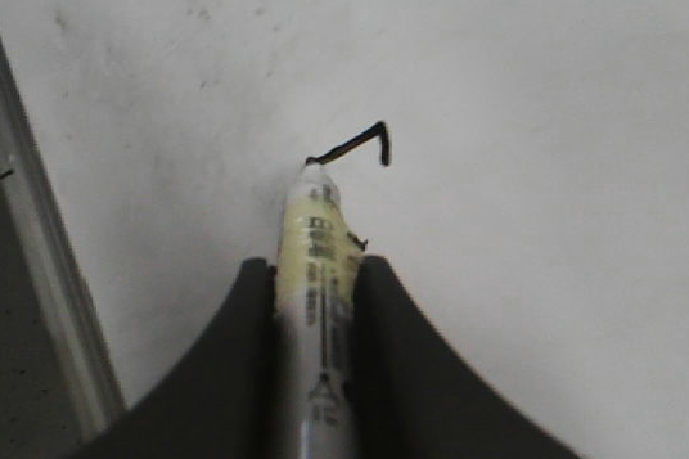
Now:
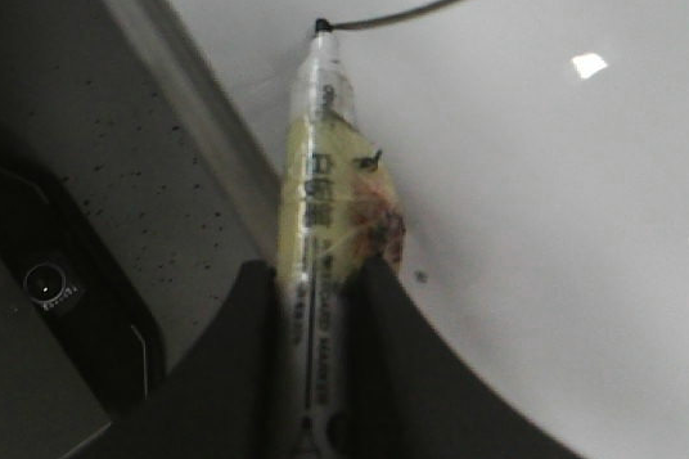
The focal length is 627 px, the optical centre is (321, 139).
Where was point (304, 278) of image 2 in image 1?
moved
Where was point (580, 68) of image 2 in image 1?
hidden
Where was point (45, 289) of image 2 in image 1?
out of view
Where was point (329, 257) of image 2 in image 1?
moved
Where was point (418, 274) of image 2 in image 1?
out of view
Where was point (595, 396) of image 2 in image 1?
out of view
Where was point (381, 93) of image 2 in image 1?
hidden
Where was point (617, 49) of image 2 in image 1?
hidden
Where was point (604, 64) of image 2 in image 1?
hidden
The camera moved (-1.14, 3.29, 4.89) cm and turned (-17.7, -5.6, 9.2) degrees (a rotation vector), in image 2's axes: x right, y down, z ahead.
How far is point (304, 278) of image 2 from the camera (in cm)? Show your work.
Match in image 1: it moved, so can't triangulate
Depth ≈ 11.2 cm
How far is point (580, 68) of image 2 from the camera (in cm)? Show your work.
Match in image 1: hidden, so can't triangulate
Depth ≈ 14.6 cm
